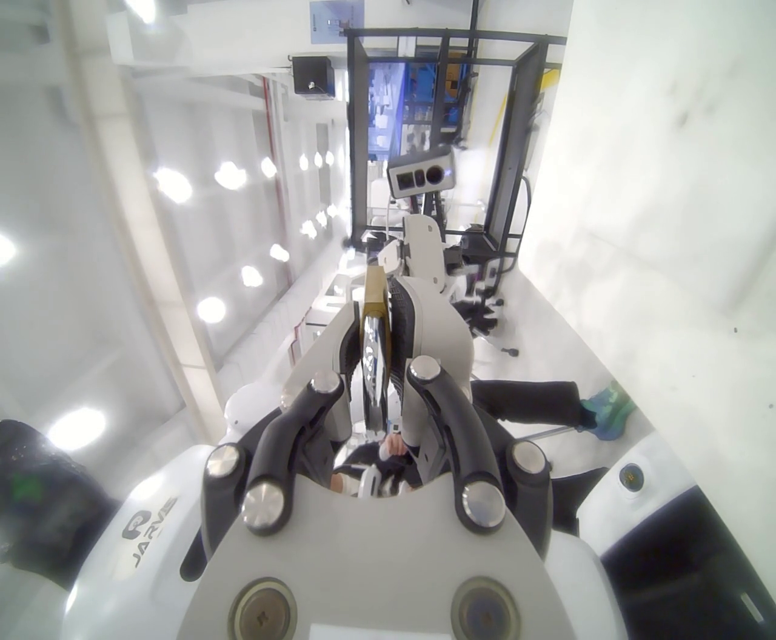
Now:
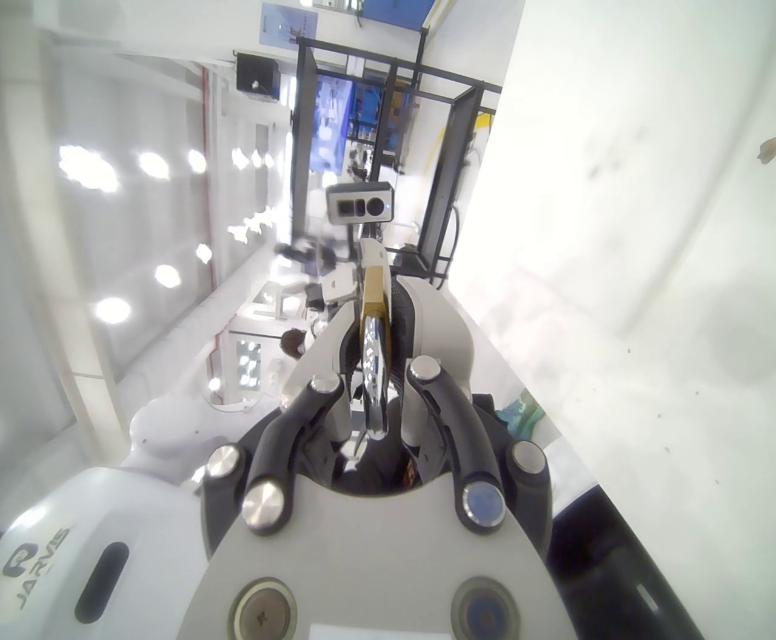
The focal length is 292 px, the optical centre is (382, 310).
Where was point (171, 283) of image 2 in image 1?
[254, 283]
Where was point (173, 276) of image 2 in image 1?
[256, 276]
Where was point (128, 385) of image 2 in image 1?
[226, 374]
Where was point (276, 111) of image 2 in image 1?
[333, 108]
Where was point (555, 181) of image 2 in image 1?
[637, 134]
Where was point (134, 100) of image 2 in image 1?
[209, 119]
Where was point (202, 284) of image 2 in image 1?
[280, 281]
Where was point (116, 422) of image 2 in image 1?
[218, 406]
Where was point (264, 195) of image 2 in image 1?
[327, 193]
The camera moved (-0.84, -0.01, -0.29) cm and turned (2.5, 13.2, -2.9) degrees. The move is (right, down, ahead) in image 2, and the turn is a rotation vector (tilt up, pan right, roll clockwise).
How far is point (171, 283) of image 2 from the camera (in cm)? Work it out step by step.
Match in image 1: (254, 283)
Lens distortion: small
Corrected for the turn = (254, 283) rotated by (-2.5, -13.2, 2.9) degrees = (165, 284)
Shift in x = 165 − 171 = -6 px, too small to triangulate
Estimated depth ≈ 418.3 cm
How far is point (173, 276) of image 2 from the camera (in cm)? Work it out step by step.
Match in image 1: (256, 276)
Lens distortion: small
Corrected for the turn = (256, 276) rotated by (-2.5, -13.2, 2.9) degrees = (169, 276)
Shift in x = 169 − 173 = -4 px, too small to triangulate
Estimated depth ≈ 420.8 cm
